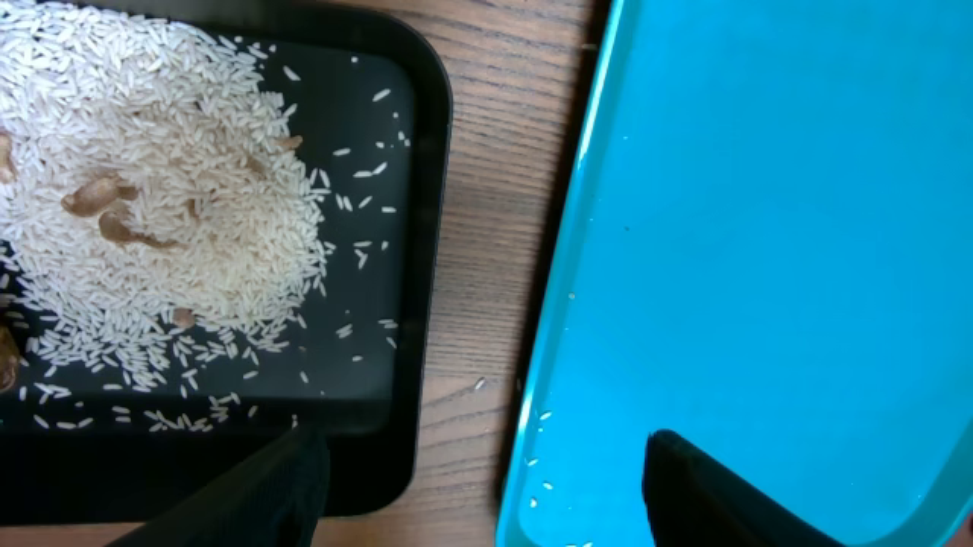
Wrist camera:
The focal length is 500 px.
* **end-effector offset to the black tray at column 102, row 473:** 16.0 cm left, 9.1 cm down, 7.5 cm forward
